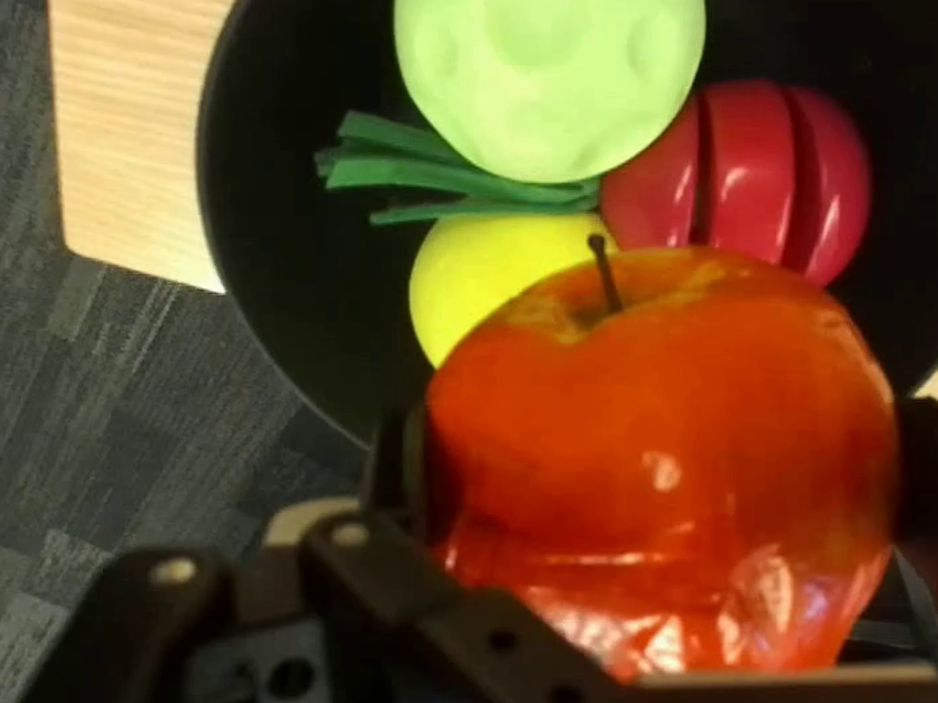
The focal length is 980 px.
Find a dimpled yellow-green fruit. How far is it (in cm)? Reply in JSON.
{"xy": [547, 22], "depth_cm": 16.7}
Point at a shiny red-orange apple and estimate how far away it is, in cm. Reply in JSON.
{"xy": [660, 436], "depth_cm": 12.8}
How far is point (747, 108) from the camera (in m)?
0.209
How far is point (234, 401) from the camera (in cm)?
132.3
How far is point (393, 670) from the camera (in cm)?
9.6
